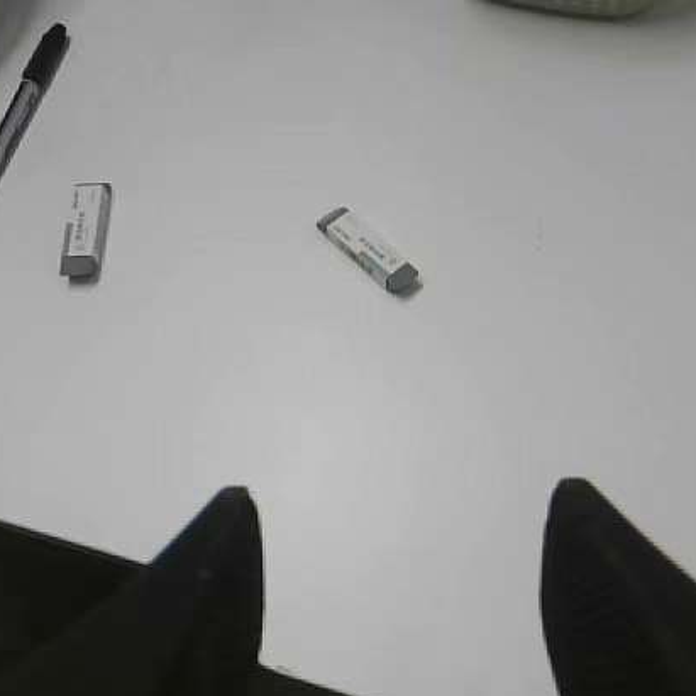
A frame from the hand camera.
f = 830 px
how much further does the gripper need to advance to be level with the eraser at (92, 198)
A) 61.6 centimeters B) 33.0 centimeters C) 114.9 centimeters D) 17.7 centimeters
B) 33.0 centimeters
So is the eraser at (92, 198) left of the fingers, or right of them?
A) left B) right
A) left
